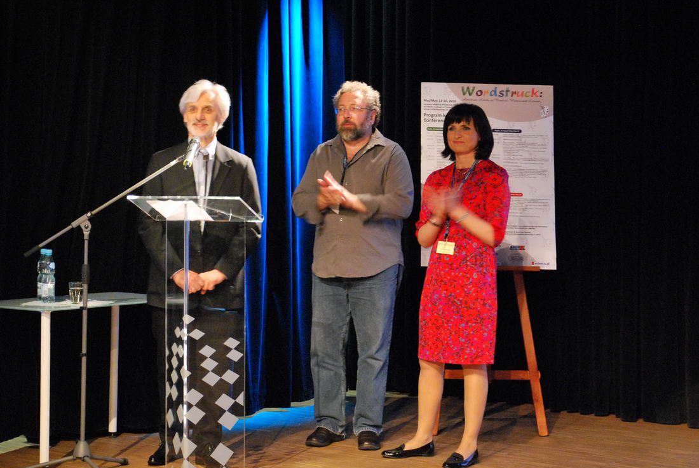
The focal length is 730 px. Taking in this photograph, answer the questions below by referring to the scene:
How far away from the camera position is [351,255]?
3.65m

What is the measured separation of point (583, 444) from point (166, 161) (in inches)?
101

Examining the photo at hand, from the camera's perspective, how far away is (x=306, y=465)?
335 centimetres

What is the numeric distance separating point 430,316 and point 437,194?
567 mm

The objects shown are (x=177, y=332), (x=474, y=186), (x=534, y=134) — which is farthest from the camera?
(x=534, y=134)

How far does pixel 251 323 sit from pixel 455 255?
5.36 ft

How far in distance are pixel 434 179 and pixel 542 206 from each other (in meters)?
1.01

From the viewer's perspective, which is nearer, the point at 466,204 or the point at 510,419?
the point at 466,204

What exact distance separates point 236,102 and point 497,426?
2471mm

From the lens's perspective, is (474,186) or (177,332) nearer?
(177,332)

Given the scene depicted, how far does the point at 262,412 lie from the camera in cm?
448

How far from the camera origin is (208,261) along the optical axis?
2.81 meters

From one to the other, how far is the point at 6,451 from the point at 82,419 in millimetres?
720

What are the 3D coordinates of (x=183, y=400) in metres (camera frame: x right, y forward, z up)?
(-0.63, 2.76, -0.64)

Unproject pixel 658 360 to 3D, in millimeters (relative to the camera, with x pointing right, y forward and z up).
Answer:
(1858, 4389, -764)

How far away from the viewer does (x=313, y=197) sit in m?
3.74

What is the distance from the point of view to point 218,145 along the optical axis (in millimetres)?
3499

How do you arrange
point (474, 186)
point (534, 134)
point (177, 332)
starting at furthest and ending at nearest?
point (534, 134) → point (474, 186) → point (177, 332)

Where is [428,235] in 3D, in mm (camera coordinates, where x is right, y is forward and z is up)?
(367, 3374, -7)

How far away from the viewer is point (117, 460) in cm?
330

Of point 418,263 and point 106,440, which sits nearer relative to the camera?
point 106,440

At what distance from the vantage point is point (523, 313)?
4072 millimetres

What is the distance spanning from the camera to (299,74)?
190 inches
